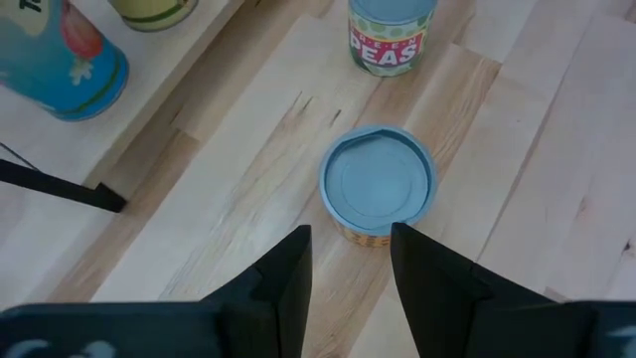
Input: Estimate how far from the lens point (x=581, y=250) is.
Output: ~210 millimeters
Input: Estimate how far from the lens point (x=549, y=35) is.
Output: ~263 millimeters
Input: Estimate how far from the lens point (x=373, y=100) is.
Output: ~260 millimeters
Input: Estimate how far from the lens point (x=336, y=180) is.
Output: ~187 millimeters
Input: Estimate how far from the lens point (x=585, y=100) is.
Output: ~242 millimeters
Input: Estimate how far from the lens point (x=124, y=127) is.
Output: ~221 millimeters
